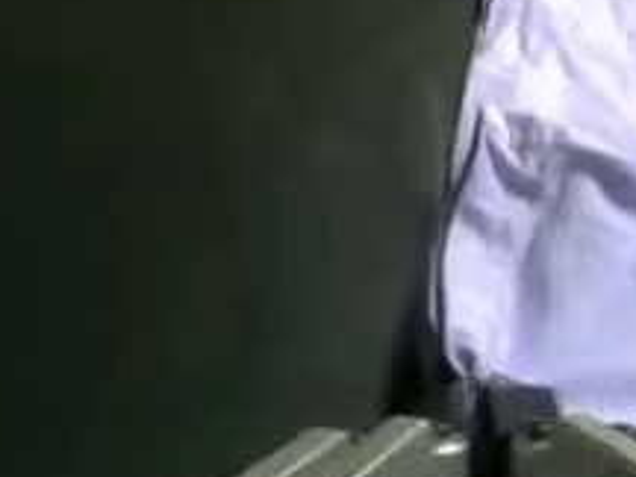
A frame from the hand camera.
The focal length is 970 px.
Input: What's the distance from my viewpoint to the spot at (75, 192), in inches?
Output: 12.0 in
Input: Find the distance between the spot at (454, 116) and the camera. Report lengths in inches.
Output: 13.2 in
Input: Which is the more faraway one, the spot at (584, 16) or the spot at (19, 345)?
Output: the spot at (584, 16)
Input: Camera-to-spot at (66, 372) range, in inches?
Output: 10.2 in
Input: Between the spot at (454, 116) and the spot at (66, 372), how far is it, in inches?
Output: 6.1 in
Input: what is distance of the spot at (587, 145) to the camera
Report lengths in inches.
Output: 12.2 in
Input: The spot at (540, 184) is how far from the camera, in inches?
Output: 11.9 in
